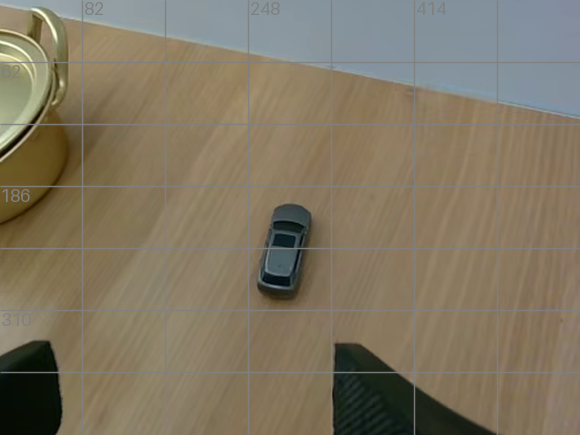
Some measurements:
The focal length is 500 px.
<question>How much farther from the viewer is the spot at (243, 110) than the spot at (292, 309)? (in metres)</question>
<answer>0.105</answer>
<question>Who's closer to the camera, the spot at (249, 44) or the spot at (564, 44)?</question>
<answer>spot at (564, 44)</answer>
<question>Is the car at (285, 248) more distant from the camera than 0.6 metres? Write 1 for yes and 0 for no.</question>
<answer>0</answer>
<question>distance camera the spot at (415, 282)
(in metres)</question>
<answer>0.323</answer>
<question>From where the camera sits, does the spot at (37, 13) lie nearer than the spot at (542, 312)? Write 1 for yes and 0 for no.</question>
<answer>0</answer>
